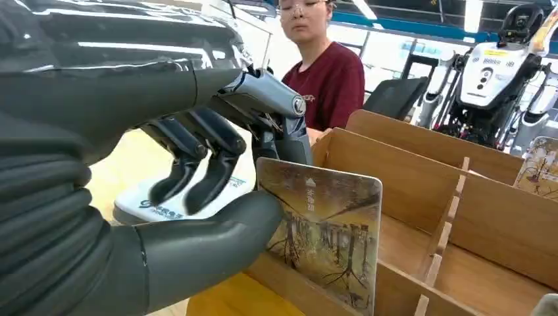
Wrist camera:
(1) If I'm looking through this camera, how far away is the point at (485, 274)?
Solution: 163 millimeters
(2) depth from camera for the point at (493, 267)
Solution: 169 millimeters
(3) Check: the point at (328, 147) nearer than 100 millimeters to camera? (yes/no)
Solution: No
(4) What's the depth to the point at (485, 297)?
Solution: 147 millimeters
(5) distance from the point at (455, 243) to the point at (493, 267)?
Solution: 23 millimeters
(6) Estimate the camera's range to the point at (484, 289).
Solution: 151 millimeters
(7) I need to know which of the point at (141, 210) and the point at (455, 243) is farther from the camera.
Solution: The point at (141, 210)
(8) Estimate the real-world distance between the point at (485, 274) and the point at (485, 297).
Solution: 20 millimeters
